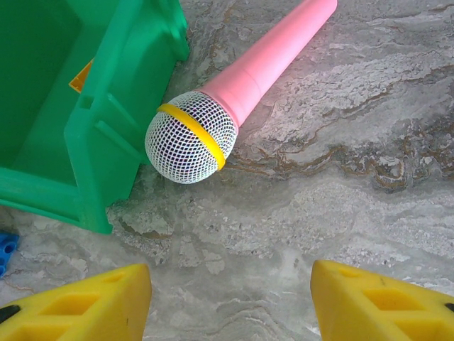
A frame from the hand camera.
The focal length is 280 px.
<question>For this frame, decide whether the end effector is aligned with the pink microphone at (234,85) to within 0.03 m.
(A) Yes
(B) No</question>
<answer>B</answer>
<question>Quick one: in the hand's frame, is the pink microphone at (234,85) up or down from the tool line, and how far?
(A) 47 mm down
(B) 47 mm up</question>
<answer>B</answer>
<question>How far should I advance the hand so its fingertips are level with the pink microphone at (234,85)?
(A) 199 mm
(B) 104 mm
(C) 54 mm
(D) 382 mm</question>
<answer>B</answer>
